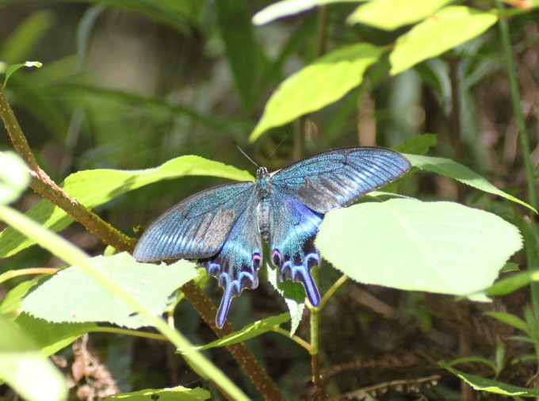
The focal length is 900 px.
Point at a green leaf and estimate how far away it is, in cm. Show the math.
Pixel: (418, 245)
Edge pixels: (317, 238), (515, 251)
Size in pixels = sqrt((515 - 317)^2 + (251 - 238)^2) = 198 px
Actual size ≈ 7.2 cm
Distance = focal length * actual size / size in pixels = 900 * 7.2 / 198 = 32.7 cm
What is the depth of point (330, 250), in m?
0.329
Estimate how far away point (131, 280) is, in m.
0.351
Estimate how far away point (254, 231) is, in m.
0.434
